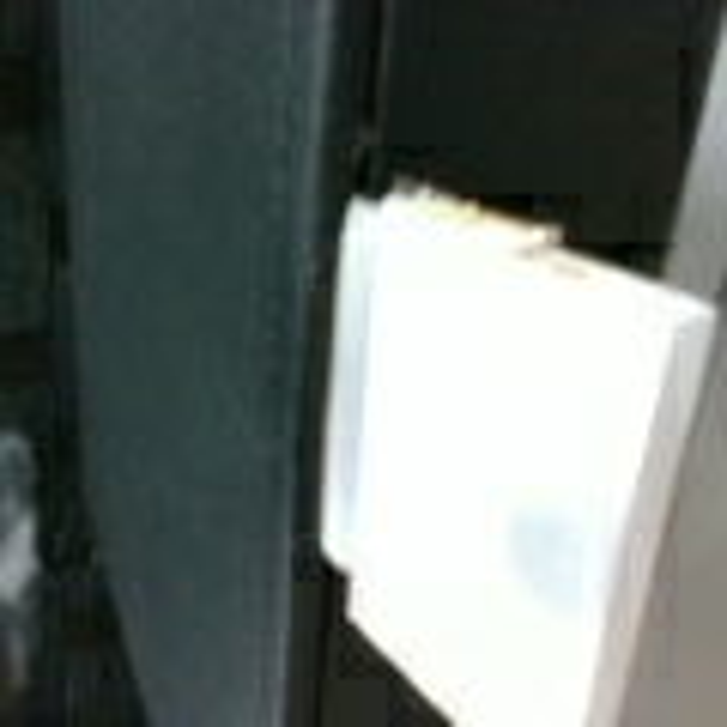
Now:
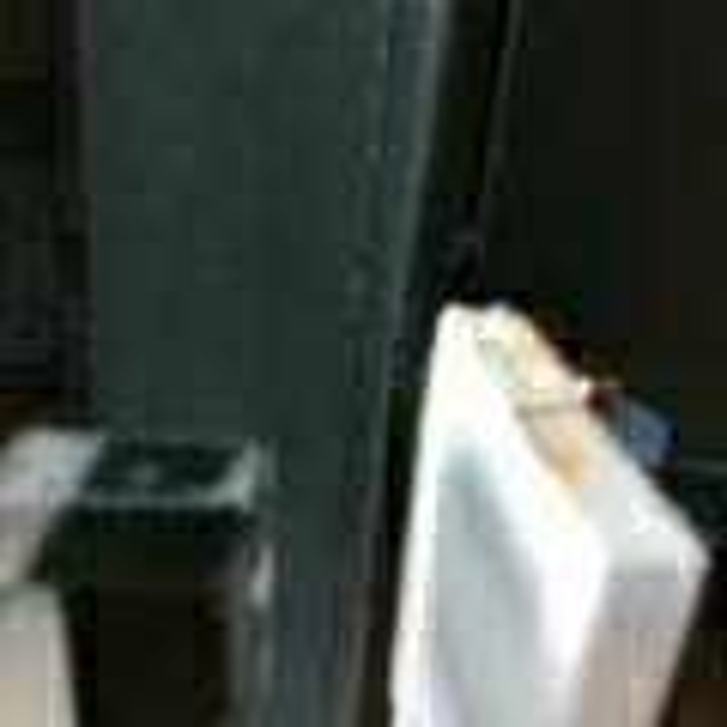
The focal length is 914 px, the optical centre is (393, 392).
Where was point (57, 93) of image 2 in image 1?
[43, 68]
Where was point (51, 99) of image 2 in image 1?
[37, 74]
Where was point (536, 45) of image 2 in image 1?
out of view
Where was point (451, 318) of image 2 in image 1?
[353, 206]
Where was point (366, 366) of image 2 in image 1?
[287, 256]
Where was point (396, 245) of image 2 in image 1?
[307, 144]
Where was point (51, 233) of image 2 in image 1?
[39, 205]
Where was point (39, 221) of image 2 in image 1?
[27, 193]
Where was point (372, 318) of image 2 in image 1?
[290, 212]
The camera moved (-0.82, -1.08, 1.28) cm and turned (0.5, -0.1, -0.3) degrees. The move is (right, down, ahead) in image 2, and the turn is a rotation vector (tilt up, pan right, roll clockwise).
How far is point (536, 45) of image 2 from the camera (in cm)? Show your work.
Match in image 1: out of view, so can't triangulate
Depth ≈ 6.8 cm
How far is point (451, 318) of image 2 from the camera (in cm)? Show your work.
Match in image 1: (353, 206)
Lens distortion: small
With the camera's turn undone = (353, 206) rotated by (-0.5, 0.1, 0.3) degrees = (356, 214)
Disparity in y = 214 − 318 = -104 px
Pixels from centre = 214 − 392 = -178 px
Depth = (focal length × move down − pixels from centre × move ahead) / disparity = (914 × (-1.08) − (-178) × 1.28) / (-104) = (-987.12 − (-227.84)) / (-104) = -759.28 / (-104) = 7.3 cm
